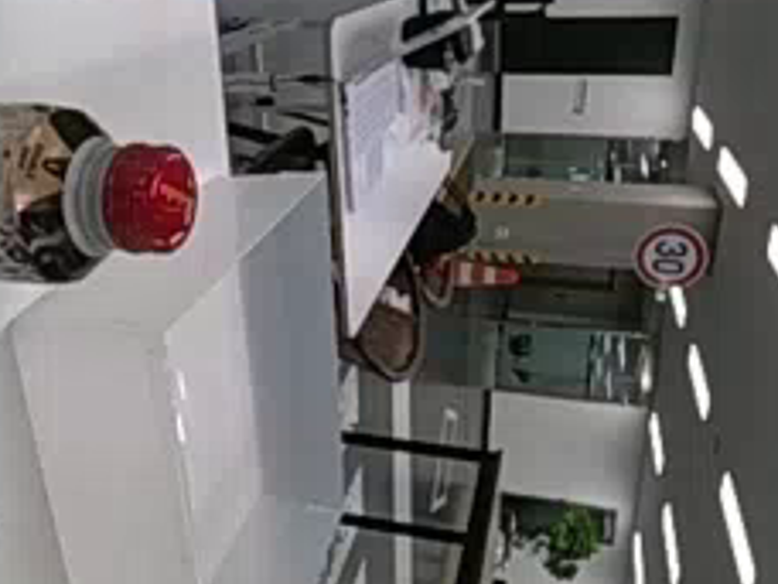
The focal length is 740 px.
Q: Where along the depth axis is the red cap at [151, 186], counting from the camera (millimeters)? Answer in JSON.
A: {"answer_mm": 244}
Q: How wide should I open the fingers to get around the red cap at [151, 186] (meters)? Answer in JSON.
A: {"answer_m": 0.031}
